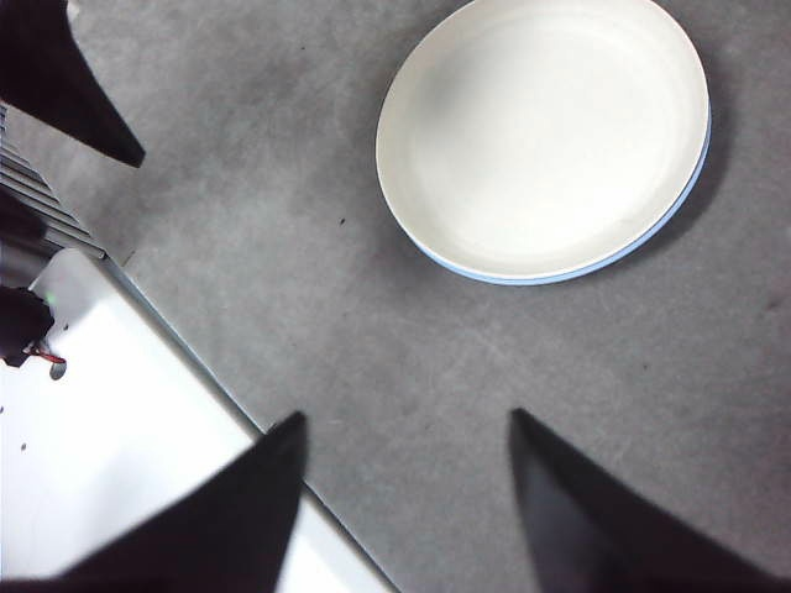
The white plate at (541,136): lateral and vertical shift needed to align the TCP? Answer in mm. 90 to the right / 36 up
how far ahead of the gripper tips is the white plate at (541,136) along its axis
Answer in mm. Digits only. 277
